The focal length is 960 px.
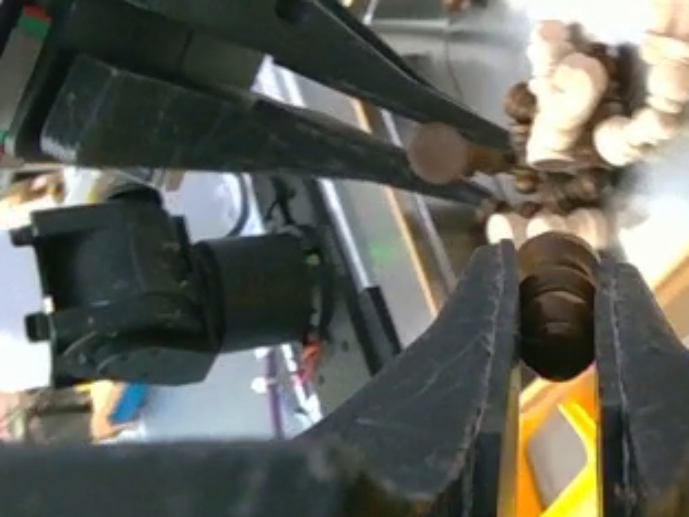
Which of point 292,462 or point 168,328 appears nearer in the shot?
point 292,462

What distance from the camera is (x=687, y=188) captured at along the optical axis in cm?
29.7

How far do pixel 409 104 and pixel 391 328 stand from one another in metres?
0.268

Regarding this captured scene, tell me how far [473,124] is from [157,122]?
0.279ft

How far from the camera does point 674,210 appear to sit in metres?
0.304

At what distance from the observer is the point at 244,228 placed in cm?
61.8

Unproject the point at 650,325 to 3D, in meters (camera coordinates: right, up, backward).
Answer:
(0.035, -0.008, -0.105)

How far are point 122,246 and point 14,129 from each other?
29.2 cm

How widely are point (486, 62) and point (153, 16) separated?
0.199 meters

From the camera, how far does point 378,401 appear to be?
9.2cm

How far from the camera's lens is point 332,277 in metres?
0.541

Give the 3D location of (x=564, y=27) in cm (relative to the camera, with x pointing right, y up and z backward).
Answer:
(8.0, 8.4, -33.8)

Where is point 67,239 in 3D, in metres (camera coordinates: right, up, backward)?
(-0.126, 0.011, -0.498)

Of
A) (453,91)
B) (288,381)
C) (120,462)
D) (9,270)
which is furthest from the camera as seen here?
(288,381)

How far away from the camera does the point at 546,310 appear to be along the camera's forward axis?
13.9 centimetres

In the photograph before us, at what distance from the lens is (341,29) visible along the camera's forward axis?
239 mm

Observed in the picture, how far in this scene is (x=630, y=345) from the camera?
0.100m

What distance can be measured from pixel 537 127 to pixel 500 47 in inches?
2.86

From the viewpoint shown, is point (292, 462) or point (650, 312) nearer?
point (292, 462)

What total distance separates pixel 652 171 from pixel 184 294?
0.872ft

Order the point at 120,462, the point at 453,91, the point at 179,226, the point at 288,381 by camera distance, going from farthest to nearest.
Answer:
the point at 288,381
the point at 179,226
the point at 453,91
the point at 120,462

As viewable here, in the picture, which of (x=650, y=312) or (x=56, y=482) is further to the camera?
(x=650, y=312)

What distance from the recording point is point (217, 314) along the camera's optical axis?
0.526 m
